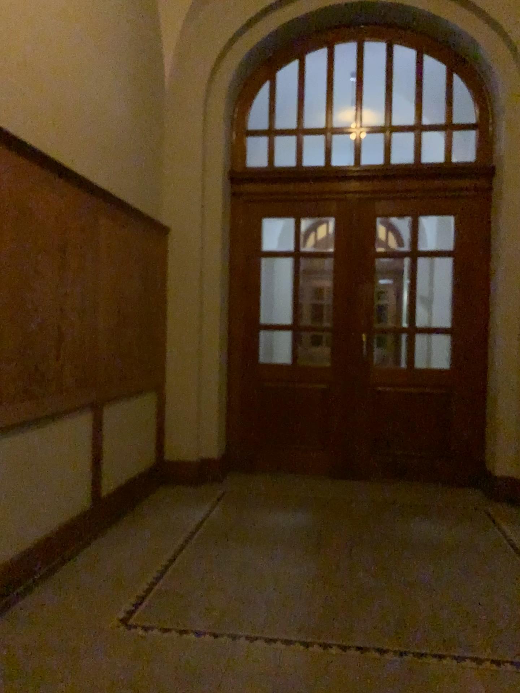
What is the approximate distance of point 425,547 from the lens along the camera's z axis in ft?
12.0

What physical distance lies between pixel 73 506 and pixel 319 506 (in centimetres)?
187

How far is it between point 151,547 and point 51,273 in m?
1.74

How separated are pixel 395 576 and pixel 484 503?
5.73 feet

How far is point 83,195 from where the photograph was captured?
353 centimetres

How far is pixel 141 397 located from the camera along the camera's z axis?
4672 millimetres

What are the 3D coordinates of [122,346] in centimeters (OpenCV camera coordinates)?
(-98, 5, 418)

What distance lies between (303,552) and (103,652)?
145 cm

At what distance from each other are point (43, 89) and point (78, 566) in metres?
2.59

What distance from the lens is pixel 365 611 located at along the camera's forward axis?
281cm

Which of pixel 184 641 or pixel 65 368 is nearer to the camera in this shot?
pixel 184 641

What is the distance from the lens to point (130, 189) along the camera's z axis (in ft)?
14.4

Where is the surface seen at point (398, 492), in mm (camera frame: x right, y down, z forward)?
(1163, 1285, 4859)

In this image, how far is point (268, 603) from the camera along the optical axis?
9.39 ft

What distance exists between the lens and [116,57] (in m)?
3.99

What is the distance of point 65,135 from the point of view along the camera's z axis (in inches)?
130

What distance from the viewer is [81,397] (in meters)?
3.54

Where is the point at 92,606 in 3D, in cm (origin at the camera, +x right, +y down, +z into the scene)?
(-80, 128, 279)

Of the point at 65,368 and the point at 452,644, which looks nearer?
the point at 452,644

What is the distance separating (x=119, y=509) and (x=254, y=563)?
1.28 meters
